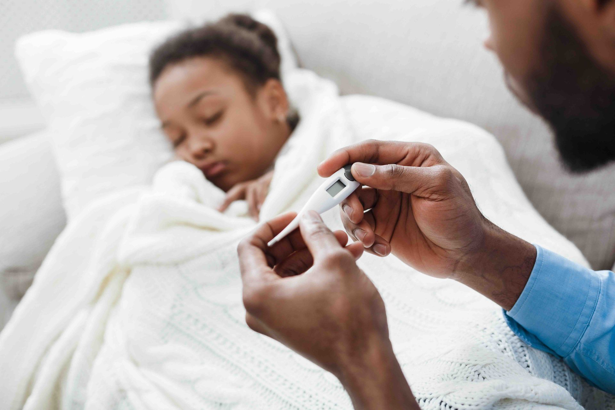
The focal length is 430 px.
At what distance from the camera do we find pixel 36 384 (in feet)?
2.15

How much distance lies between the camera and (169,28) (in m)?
1.15

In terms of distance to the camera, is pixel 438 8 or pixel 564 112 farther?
pixel 438 8

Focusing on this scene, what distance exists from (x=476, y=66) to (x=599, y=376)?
22.9 inches

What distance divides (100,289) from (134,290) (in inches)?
3.7

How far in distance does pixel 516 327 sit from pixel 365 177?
0.27 meters

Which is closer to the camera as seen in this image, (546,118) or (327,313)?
(327,313)

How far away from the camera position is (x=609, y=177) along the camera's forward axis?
0.71 m

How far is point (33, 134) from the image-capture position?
47.8 inches

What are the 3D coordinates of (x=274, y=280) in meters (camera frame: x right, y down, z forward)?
(-0.03, 0.07, 0.38)

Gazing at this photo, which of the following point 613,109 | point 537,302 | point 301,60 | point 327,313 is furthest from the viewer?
point 301,60

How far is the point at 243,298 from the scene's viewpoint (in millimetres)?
367

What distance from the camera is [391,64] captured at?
976 mm

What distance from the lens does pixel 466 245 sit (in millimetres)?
509

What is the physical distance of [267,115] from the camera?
1024mm

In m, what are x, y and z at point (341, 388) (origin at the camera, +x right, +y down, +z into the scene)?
(0.04, 0.22, 0.52)

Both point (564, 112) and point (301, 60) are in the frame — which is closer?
point (564, 112)

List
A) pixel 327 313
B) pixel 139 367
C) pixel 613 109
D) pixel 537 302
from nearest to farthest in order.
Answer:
1. pixel 327 313
2. pixel 613 109
3. pixel 537 302
4. pixel 139 367

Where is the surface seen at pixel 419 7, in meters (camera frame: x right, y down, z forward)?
(0.24, -0.43, 0.94)

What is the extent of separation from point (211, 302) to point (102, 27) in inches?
42.4

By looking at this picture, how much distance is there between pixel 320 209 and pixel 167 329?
1.13 feet

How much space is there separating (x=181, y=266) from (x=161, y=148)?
0.44m

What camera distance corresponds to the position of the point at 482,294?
0.56m
